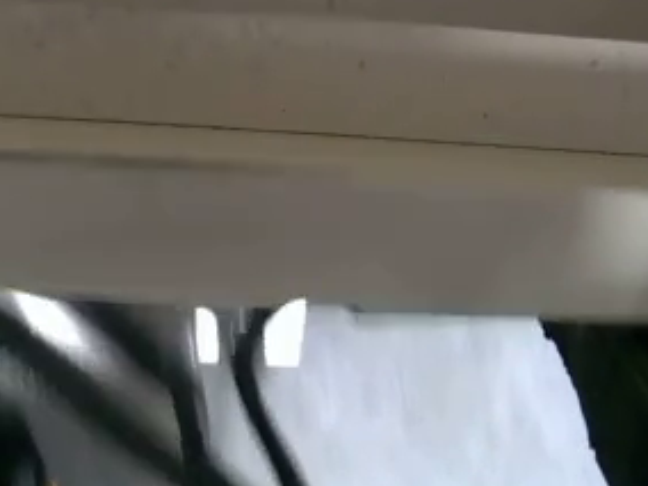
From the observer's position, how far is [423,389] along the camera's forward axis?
0.764 m

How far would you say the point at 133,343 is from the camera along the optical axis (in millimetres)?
434

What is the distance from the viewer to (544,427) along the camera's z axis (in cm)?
81.2

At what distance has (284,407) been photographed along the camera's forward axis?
0.737 meters

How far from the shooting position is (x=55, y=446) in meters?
0.423

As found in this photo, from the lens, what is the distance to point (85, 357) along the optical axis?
40.8cm

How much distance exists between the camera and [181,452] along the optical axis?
459mm

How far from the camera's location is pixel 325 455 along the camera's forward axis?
0.766 m

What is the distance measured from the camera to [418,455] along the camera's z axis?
2.593ft
